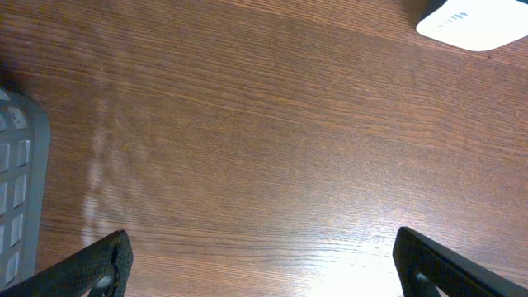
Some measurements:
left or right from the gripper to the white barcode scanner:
right
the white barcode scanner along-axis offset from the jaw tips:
0.203 meters
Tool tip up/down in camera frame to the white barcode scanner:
up
